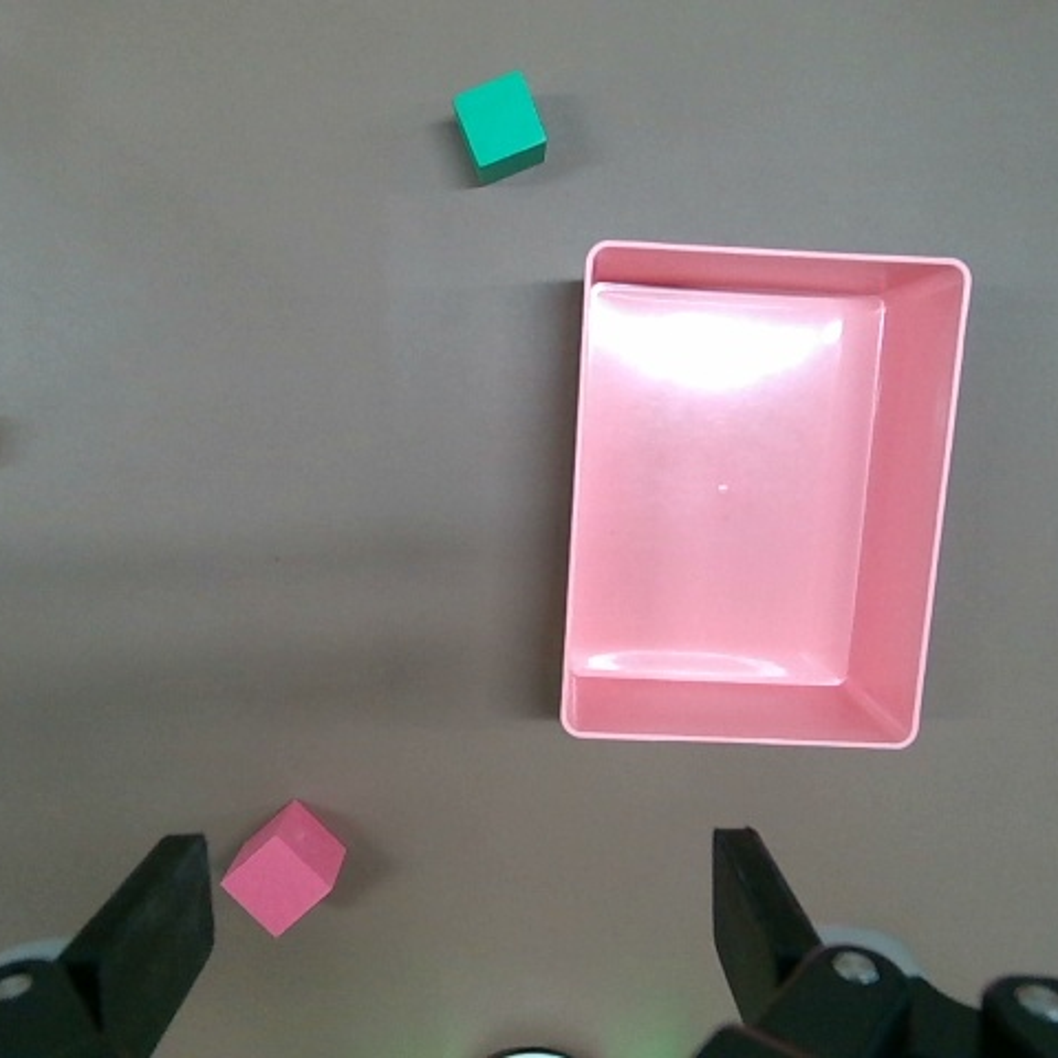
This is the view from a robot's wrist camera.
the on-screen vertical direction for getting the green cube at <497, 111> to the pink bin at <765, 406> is down
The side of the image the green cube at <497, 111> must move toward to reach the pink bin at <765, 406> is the right.
